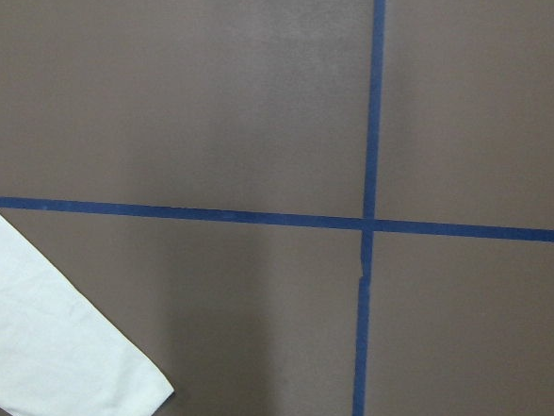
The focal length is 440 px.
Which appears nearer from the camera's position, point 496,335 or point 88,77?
point 496,335

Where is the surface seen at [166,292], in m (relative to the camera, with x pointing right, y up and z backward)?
(-0.098, -0.075, -0.382)

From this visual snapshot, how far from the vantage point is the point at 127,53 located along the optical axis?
391mm

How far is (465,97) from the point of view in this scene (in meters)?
0.38

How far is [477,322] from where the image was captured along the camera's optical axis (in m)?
0.37

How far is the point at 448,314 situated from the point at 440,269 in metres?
0.04

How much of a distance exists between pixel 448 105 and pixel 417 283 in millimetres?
155

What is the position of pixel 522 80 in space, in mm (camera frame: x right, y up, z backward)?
(209, 108, -373)

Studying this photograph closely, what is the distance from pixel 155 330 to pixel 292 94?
239 millimetres

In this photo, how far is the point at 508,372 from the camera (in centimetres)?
36.7

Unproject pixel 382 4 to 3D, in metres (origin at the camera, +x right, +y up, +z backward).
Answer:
(0.092, 0.178, -0.381)

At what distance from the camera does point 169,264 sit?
38.3 centimetres

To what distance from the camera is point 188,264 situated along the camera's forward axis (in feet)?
1.25

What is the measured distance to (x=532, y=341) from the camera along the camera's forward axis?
367 millimetres

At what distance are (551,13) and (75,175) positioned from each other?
1.438 ft

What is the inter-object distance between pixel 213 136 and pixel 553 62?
11.72 inches

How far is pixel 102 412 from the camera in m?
0.38

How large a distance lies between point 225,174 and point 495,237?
0.773 ft

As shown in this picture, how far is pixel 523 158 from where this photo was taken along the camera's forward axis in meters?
0.37
